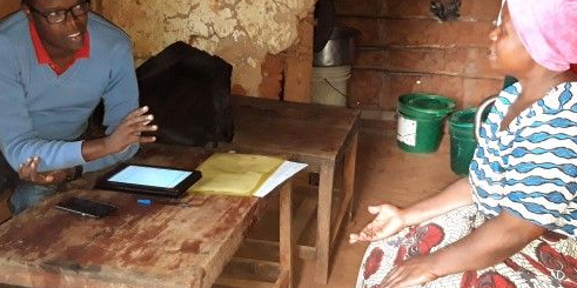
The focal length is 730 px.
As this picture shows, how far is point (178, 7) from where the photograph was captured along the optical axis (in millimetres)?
4071

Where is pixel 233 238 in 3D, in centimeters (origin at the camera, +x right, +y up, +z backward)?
(-16, -27, -207)

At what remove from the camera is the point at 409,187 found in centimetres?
474

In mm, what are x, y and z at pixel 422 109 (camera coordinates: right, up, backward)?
(954, 243, -5241)

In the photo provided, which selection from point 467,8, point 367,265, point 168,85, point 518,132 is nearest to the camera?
point 518,132

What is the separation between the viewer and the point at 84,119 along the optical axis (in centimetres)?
281

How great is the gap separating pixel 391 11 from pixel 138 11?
229 cm

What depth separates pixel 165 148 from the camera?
281 cm

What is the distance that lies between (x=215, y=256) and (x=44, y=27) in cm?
106

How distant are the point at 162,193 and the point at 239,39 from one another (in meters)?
1.97

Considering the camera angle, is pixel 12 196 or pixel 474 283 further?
pixel 12 196

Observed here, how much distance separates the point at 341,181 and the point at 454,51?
167 centimetres

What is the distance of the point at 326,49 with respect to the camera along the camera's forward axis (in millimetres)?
5070

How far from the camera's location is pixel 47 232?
2.02 metres

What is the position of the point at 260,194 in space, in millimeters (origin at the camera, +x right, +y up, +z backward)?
(-90, -161, -2329)

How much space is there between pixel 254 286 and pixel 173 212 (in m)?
1.06

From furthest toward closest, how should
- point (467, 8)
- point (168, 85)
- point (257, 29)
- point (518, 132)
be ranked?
point (467, 8) → point (257, 29) → point (168, 85) → point (518, 132)

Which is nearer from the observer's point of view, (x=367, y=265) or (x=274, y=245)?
(x=367, y=265)

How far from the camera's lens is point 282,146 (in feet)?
10.4

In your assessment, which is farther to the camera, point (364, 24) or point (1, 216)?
point (364, 24)

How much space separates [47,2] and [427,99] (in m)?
3.64

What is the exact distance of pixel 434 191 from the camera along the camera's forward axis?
15.4 feet

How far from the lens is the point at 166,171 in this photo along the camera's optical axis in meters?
2.46
